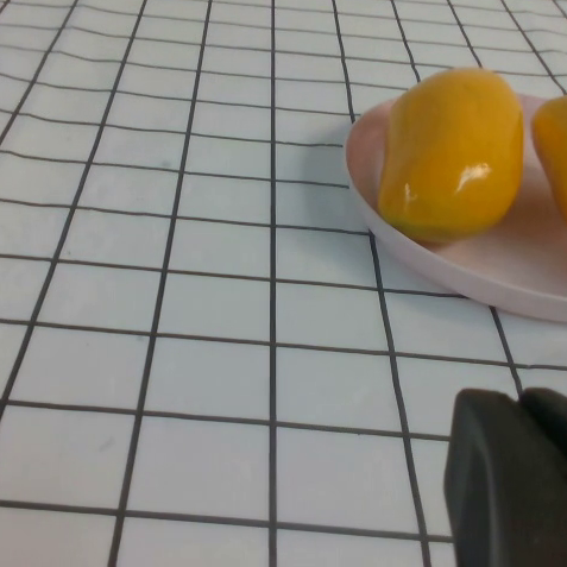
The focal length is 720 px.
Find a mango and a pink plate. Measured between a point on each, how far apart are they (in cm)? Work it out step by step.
Mango: pixel (452, 159), depth: about 30.6 cm
Pink plate: pixel (527, 266), depth: about 33.8 cm
Offset in the image plane: about 6.3 cm
Depth offset = 33.8 - 30.6 = 3.2 cm
Distance = sqrt(offset in the image plane^2 + depth offset^2) = sqrt(6.3^2 + 3.2^2) = 7.1 cm
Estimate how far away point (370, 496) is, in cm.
24.5
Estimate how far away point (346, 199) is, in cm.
37.6
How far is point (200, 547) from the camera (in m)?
0.227
